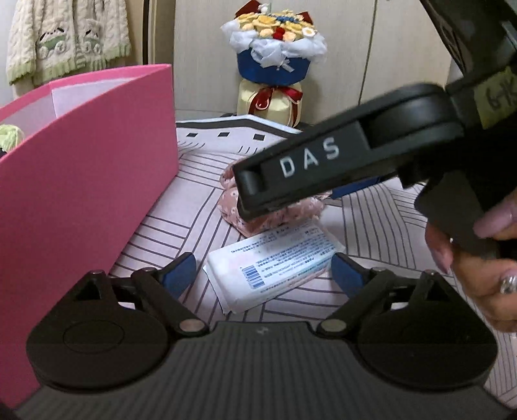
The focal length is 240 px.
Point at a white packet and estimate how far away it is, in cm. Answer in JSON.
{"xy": [271, 268], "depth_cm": 14.5}
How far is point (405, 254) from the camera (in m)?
0.19
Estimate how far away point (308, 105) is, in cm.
82.9
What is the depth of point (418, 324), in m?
0.05
